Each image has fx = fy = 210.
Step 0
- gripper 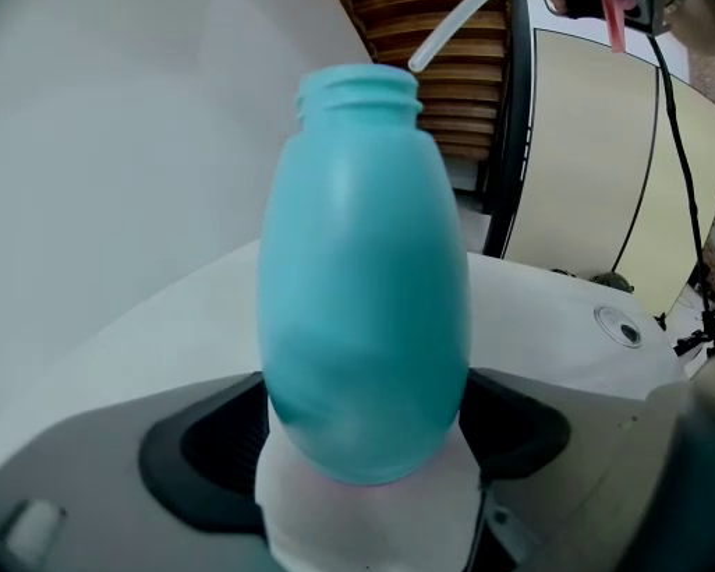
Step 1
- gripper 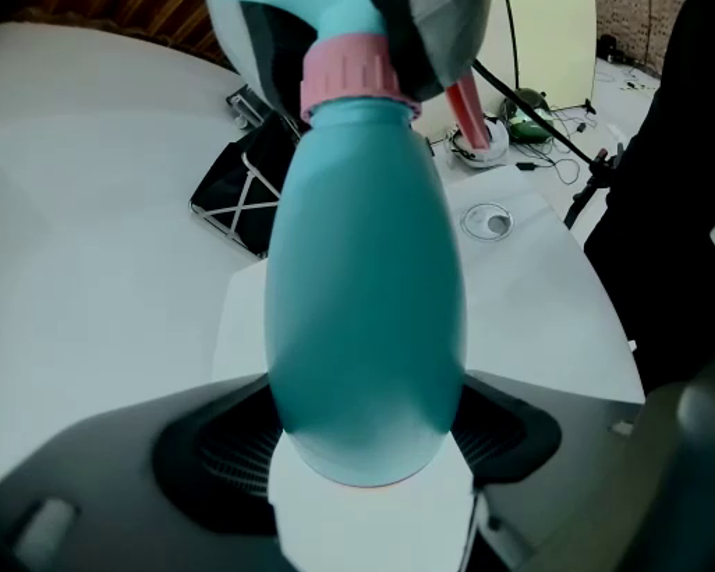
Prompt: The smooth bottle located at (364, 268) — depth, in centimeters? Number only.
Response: 4.7

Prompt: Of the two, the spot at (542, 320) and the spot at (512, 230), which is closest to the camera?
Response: spot at (542, 320)

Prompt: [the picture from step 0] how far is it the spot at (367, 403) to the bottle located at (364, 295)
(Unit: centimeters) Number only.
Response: 3.9

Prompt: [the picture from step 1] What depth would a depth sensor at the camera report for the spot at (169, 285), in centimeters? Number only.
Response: 84.1

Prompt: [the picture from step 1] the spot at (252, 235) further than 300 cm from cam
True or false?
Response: false

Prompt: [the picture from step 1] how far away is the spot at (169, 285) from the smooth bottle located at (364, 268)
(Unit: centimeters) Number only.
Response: 121.4

